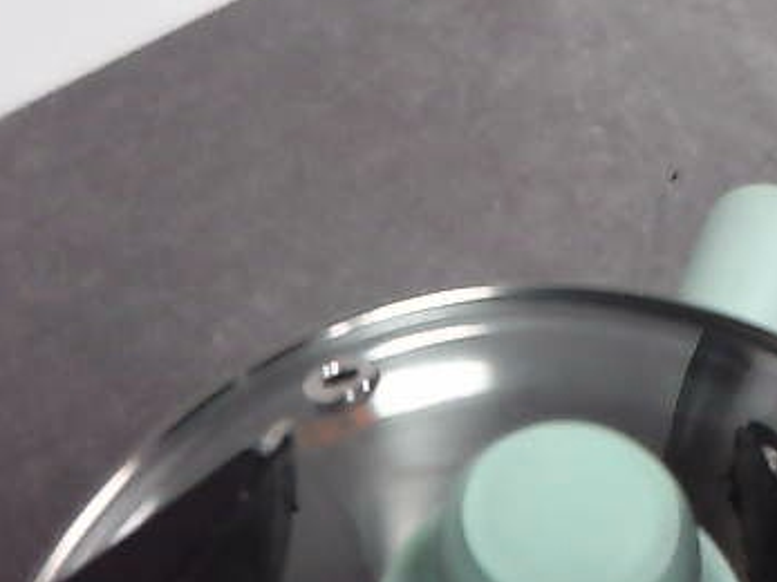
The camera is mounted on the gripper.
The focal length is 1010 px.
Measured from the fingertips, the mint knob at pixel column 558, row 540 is 1.1 centimeters away.
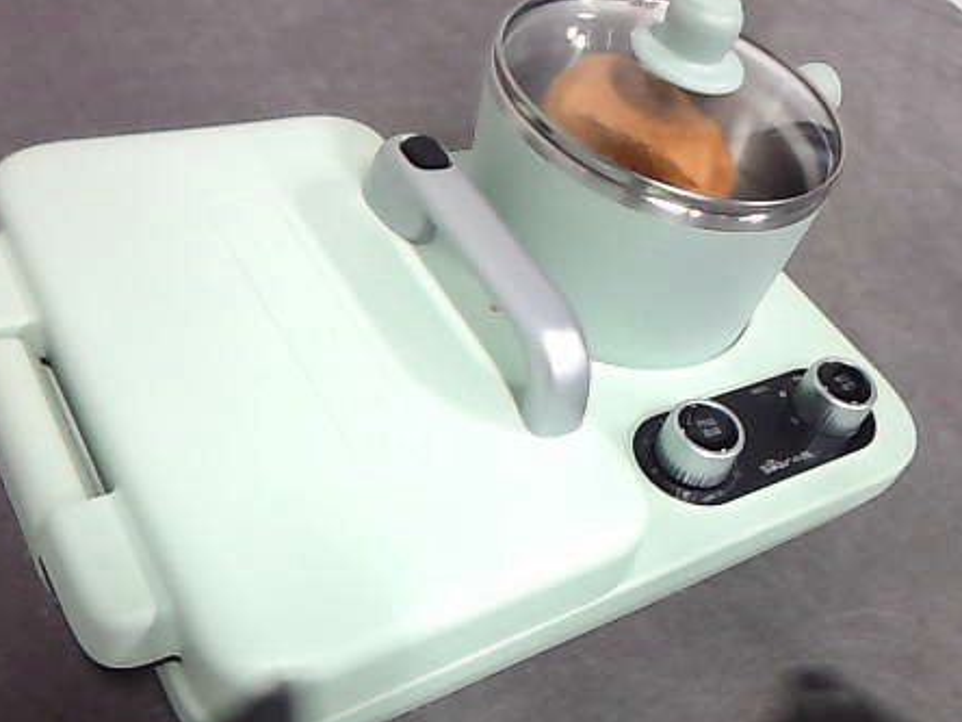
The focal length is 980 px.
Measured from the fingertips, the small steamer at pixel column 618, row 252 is 29.2 centimeters away.
